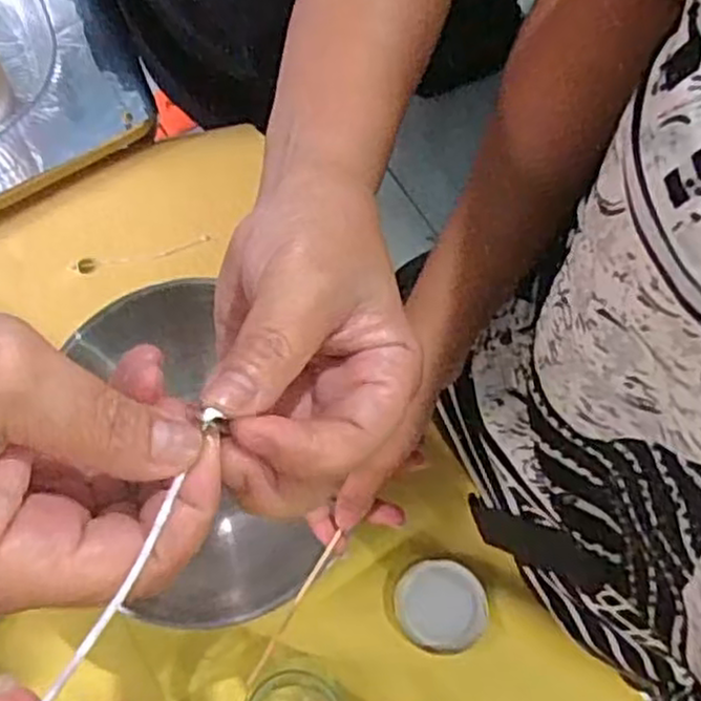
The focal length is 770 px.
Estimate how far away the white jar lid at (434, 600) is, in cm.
60.1
